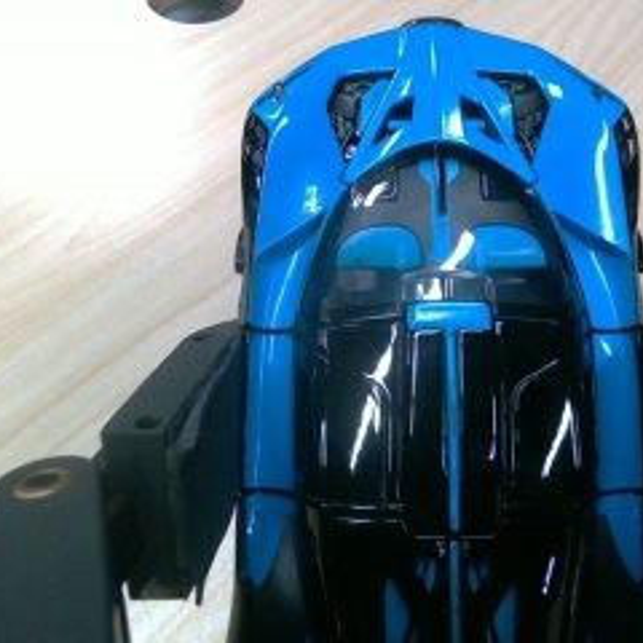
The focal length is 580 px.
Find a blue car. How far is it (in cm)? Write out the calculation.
Position in the image: (440, 255)
Edges: (242, 329), (638, 329)
Size in the image = 638 - 242 = 396 px
True size ≈ 5.8 cm
Depth = focal length * true size / size in the image = 580 * 5.8 / 396 = 8.5 cm
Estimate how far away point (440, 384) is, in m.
0.079
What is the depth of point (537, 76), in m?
0.093
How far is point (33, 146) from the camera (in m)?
0.241
